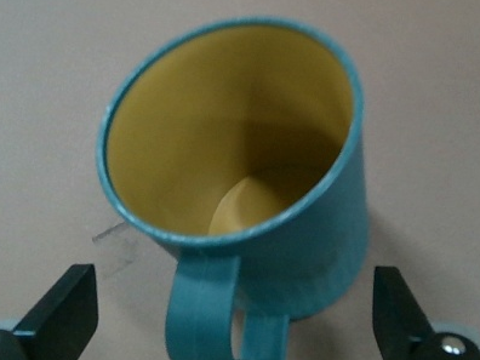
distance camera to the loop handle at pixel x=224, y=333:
4.7 inches
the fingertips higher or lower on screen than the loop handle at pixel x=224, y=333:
higher
